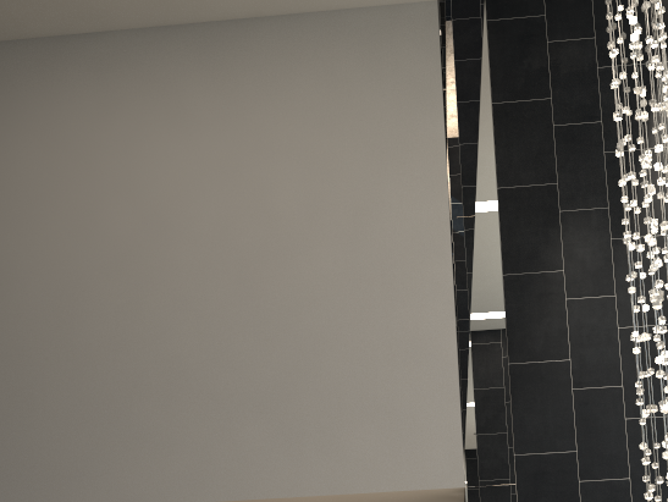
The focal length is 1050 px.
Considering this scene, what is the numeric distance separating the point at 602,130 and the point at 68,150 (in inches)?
132

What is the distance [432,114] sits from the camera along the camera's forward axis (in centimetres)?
704

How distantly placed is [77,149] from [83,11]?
32.9 inches

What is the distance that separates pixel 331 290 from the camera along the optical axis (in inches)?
262

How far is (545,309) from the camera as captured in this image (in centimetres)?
645

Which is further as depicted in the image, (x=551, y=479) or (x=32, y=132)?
(x=32, y=132)

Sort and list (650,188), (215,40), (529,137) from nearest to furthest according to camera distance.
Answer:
(650,188)
(529,137)
(215,40)

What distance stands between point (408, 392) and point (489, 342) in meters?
0.57

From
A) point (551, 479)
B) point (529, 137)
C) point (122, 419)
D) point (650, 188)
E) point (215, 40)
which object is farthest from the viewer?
point (215, 40)

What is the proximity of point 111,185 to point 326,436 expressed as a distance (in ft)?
7.08

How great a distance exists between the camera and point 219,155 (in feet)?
23.3

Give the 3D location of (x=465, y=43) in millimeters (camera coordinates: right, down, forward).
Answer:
(834, -1244, 7205)

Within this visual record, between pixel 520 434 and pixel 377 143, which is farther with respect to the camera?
pixel 377 143

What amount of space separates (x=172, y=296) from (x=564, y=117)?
8.70 ft

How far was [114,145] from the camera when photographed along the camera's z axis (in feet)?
23.6

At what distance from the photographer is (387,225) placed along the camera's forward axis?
6779mm

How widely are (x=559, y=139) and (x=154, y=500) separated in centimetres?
332

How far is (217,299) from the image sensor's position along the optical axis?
671 cm

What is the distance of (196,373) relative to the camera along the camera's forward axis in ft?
21.4

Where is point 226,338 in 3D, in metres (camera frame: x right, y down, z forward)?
(-0.66, 0.53, 6.60)

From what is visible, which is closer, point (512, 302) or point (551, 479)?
point (551, 479)

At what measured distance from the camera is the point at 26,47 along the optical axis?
7.56m

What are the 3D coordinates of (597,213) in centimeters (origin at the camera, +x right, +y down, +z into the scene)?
(160, -22, 666)
